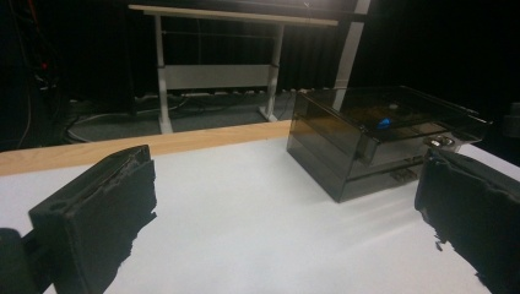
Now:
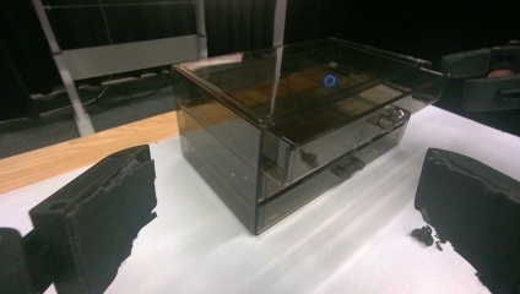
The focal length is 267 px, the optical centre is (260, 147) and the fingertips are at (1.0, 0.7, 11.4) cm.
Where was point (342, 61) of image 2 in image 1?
[406, 104]
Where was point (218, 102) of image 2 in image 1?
[332, 116]
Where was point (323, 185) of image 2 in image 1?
[385, 183]
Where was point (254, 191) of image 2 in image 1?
[346, 171]
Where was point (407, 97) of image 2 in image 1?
[449, 132]
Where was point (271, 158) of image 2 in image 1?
[360, 152]
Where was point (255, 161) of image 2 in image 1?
[352, 151]
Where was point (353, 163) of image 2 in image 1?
[408, 174]
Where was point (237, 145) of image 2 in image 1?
[339, 143]
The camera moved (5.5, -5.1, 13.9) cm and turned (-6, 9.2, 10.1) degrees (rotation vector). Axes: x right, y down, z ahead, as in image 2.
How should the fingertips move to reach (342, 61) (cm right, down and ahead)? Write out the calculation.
In image 1: (406, 104)
Lens distortion: small
Without the rotation = (406, 104) rotated by (6, -9.2, -10.1) degrees = (346, 58)
Parallax in x = 346 - 342 = 4 px, too small to triangulate
Depth by eye: about 27.9 cm
Right of the camera = (x - centre x) * depth / focal length = (342 - 260) * 27.9 / 267 = 8.6 cm
Down from the camera = (y - centre y) * depth / focal length = (61 - 147) * 27.9 / 267 = -9.0 cm
From the fingertips = (right, down, depth) - fingertips = (8.6, -9.0, 27.9) - (1.0, 0.7, 11.4) = (7.6, -9.7, 16.5) cm
Would closing now pinch that exact spot? no
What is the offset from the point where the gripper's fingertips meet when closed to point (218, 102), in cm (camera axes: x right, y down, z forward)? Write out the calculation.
In image 1: (332, 116)
Lens distortion: small
Without the rotation = (332, 116) rotated by (6, -9.2, -10.1) degrees = (280, 80)
Parallax in x = 280 - 218 = 62 px
Pixels from centre = 280 - 260 = 20 px
Depth = (focal length * move right - pixels from centre * move ahead) / parallax = (267 * 5.5 - 20 * 13.9) / 62 = (1468.5 - 278) / 62 = 1190.5 / 62 = 19.2 cm
Right of the camera = (x - centre x) * depth / focal length = (218 - 260) * 19.2 / 267 = -3.0 cm
Down from the camera = (y - centre y) * depth / focal length = (102 - 147) * 19.2 / 267 = -3.2 cm
From the fingertips = (right, down, depth) - fingertips = (-3.0, -3.2, 19.2) - (1.0, 0.7, 11.4) = (-4.0, -3.9, 7.8) cm
Would closing now pinch that exact spot? no
